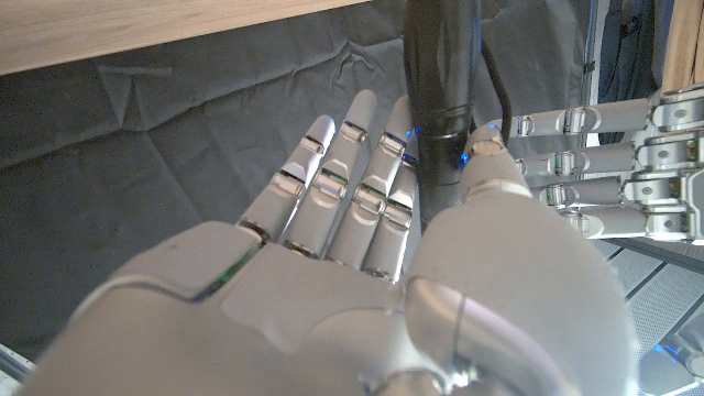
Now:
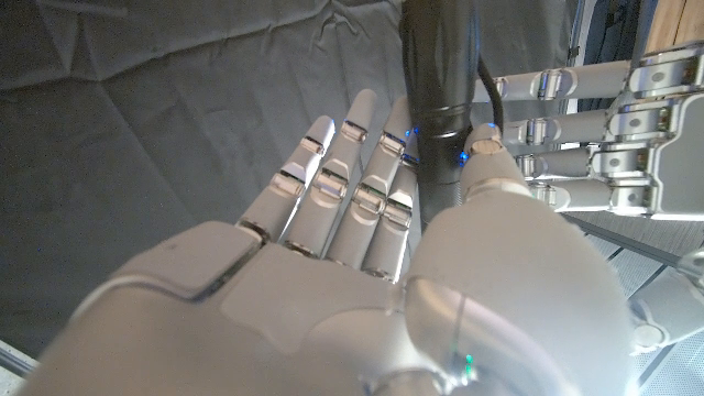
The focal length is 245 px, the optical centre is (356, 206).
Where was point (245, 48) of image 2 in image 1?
[272, 92]
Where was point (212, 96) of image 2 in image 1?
[242, 136]
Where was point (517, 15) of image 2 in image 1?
[528, 38]
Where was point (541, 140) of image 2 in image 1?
[571, 171]
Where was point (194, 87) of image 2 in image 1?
[226, 129]
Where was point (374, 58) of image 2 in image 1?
[390, 90]
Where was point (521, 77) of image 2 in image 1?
[546, 115]
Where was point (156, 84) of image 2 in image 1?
[194, 129]
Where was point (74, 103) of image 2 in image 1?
[124, 152]
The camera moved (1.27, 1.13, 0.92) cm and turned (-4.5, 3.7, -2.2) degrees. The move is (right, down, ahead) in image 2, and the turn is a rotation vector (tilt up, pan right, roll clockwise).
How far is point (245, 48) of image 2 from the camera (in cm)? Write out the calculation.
In image 1: (272, 92)
Lens distortion: small, but non-square pixels can throw off triangulation
Depth ≈ 43.1 cm
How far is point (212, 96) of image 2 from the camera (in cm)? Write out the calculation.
In image 1: (242, 136)
Lens distortion: small, but non-square pixels can throw off triangulation
Depth ≈ 43.8 cm
